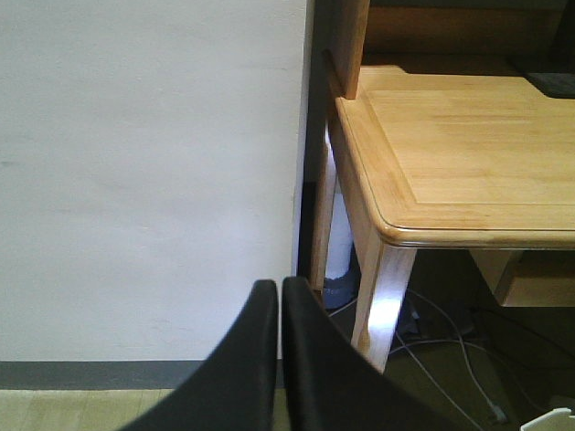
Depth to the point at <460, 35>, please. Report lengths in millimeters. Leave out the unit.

838

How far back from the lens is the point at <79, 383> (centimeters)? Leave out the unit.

108.4

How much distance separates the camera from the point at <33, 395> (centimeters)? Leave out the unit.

108.9

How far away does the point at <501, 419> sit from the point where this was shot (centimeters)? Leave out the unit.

110.2

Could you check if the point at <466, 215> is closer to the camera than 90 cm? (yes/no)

Yes.

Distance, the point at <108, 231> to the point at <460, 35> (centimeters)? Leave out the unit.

73.6

